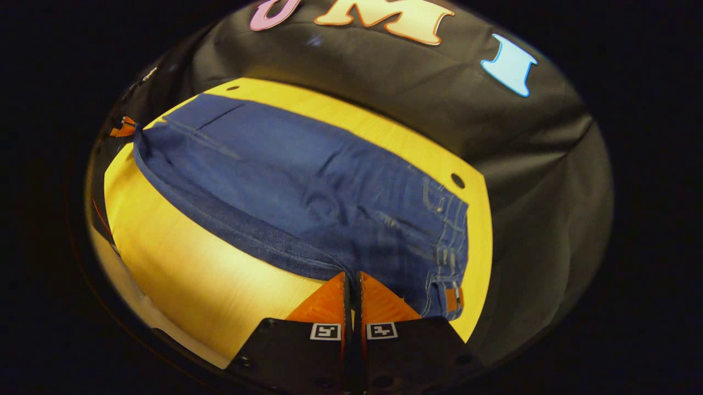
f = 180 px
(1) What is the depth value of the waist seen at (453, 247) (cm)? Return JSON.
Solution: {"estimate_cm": 29.9}
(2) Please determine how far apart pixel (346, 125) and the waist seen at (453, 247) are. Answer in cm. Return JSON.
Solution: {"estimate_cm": 40.2}
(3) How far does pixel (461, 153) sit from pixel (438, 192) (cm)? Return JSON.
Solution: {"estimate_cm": 22.3}
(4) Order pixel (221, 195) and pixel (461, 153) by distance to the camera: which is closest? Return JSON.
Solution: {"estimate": "pixel (221, 195)"}
